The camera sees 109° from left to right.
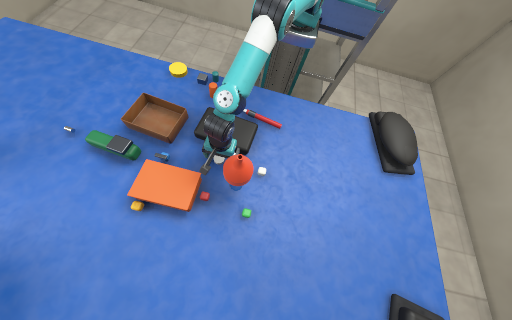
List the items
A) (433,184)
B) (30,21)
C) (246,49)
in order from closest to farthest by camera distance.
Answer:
(246,49)
(433,184)
(30,21)

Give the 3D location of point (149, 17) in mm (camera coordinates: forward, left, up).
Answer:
(2102, 1210, 1619)

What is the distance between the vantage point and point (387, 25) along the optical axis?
1890 mm

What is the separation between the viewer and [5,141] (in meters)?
0.62

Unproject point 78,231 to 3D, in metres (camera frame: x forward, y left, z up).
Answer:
(0.545, 0.523, -0.211)

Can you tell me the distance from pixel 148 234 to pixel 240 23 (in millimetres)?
2445

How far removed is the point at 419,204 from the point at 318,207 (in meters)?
0.43

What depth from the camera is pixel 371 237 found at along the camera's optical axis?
2.166 feet

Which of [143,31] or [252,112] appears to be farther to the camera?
[143,31]

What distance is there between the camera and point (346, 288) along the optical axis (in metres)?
0.58

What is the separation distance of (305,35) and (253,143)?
0.47 meters

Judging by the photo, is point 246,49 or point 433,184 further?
point 433,184

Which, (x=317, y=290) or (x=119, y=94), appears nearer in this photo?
(x=317, y=290)

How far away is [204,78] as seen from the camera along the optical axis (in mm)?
813

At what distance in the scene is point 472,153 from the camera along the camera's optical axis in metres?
1.69

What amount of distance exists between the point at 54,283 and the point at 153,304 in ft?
0.87

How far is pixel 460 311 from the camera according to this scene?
1.31 metres

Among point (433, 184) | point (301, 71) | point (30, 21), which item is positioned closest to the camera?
point (301, 71)

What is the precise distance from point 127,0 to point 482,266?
429.3cm

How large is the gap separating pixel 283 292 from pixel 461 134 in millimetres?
2405

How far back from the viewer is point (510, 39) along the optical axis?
1.63 metres

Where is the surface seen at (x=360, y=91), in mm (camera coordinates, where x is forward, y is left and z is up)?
(2094, -1183, 775)

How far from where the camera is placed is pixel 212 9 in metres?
2.11
